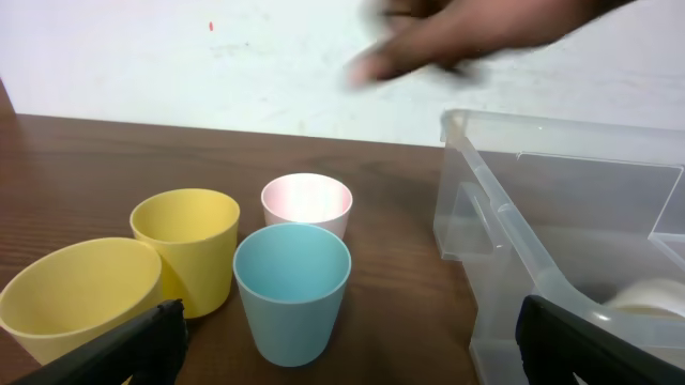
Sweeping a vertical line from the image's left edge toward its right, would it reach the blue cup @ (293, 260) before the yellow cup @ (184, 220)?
no
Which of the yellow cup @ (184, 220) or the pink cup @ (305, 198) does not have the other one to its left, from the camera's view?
the yellow cup
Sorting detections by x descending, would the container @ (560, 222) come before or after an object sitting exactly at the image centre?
before
